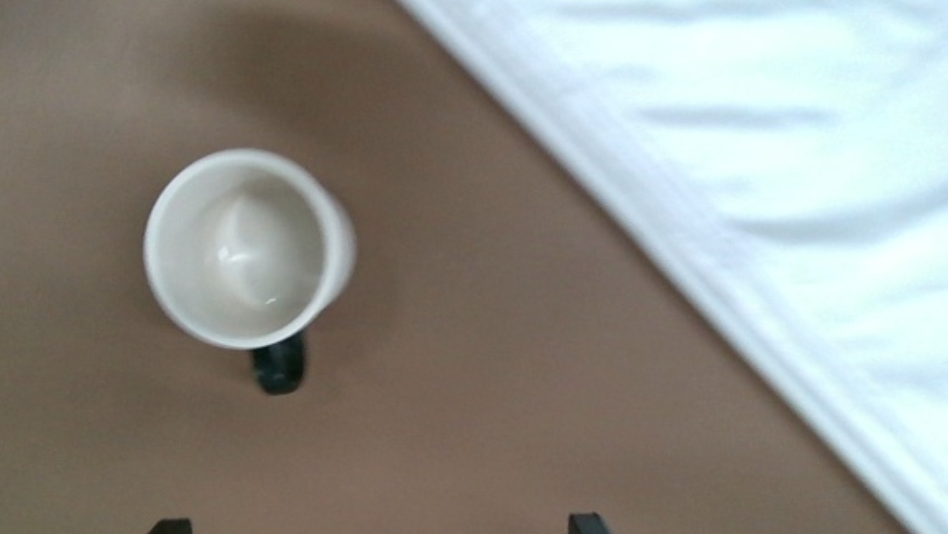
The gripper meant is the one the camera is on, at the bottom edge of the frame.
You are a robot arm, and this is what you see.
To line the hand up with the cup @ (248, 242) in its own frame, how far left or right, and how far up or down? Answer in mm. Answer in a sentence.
It's 91 millimeters to the left and 65 millimeters up.

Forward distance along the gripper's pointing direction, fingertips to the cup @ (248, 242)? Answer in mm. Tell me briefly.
Approximately 220 millimeters.

